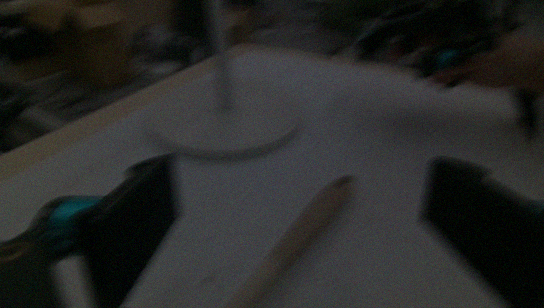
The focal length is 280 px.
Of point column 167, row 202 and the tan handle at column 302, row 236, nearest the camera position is point column 167, row 202.
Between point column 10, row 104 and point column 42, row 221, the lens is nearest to point column 42, row 221.
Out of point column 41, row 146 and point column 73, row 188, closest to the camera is point column 73, row 188.
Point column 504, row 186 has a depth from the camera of 28.3 cm.
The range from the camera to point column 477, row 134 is 36.5 cm.
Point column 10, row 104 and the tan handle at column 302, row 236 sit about 108.3 cm from each other.
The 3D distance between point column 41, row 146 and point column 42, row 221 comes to 33.9 cm.
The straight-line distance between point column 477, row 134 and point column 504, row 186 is 10.7 cm.
